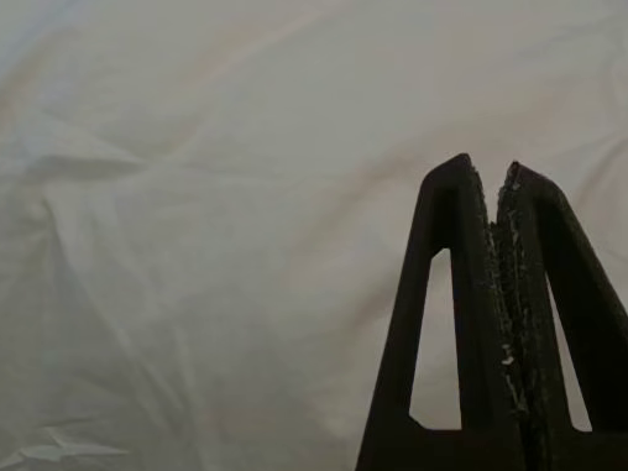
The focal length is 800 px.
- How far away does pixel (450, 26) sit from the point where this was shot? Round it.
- 38 cm.
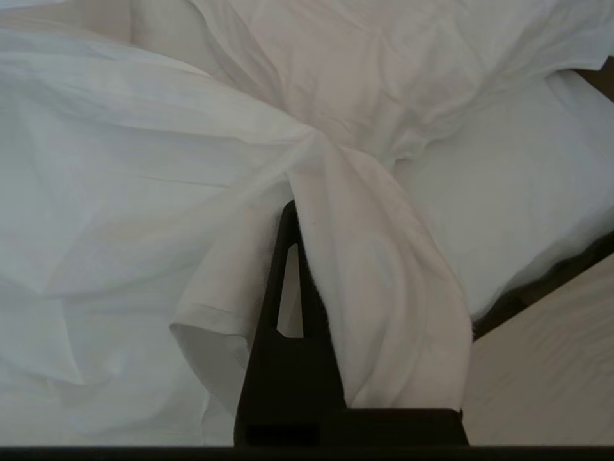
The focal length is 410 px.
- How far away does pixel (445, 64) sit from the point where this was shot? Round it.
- 40 cm.
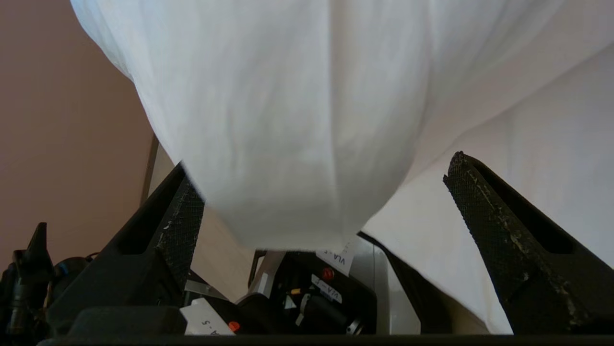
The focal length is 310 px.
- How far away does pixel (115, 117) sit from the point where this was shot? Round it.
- 157 cm.
